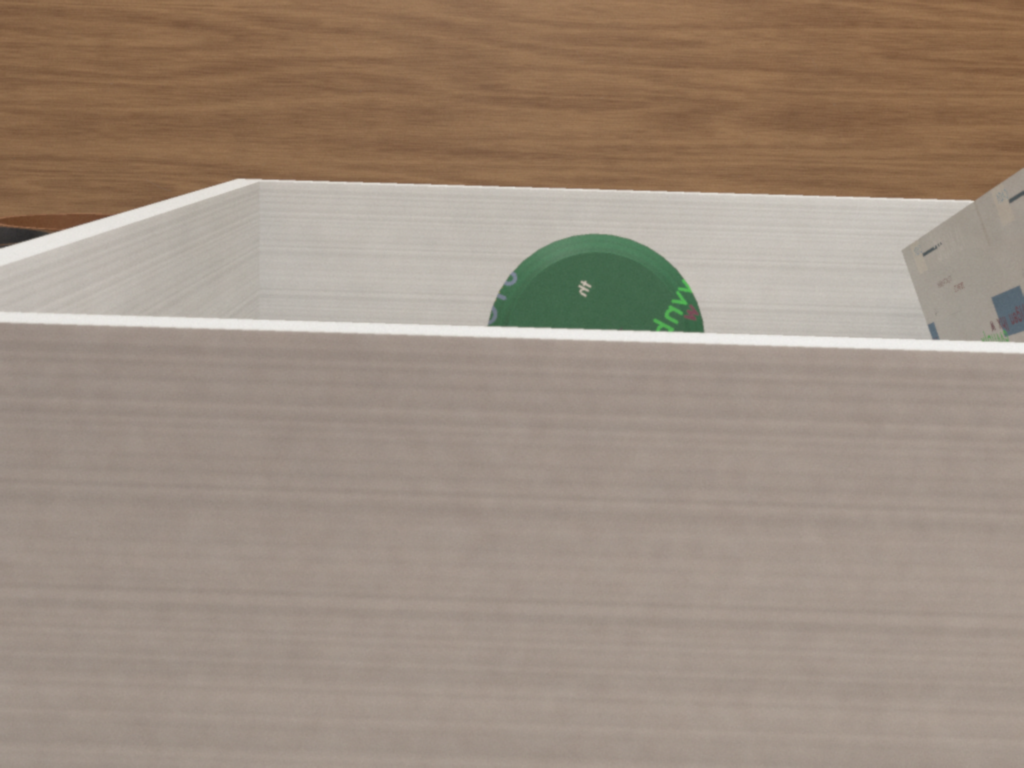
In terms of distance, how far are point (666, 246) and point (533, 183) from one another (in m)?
0.378

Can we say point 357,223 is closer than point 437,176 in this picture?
Yes

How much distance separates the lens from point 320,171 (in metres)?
0.988

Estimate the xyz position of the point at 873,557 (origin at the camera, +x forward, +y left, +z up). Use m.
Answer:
(0.255, -0.058, -0.028)

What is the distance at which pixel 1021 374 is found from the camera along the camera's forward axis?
249 millimetres

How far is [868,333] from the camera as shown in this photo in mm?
641

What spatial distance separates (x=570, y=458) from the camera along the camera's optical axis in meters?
0.253

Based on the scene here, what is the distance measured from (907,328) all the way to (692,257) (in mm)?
92

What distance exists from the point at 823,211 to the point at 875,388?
394mm

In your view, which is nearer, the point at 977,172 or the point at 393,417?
the point at 393,417

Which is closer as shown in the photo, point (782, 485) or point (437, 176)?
point (782, 485)

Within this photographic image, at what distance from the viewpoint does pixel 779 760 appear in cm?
26.1

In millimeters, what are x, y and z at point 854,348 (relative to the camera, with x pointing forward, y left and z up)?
(249, -54, 6)

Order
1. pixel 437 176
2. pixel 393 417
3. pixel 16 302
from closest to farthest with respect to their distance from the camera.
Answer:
pixel 393 417 → pixel 16 302 → pixel 437 176

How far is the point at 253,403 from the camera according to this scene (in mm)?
252

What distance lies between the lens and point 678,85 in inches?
39.48

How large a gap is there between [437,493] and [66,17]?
30.85 inches

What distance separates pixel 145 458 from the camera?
0.253m

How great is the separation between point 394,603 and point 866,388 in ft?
0.272

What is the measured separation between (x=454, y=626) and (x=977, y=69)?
0.858 m

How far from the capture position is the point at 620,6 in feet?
3.247

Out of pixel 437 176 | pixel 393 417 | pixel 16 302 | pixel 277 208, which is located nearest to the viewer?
pixel 393 417

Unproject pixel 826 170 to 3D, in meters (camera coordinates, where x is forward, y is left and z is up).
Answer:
(1.023, -0.202, 0.137)
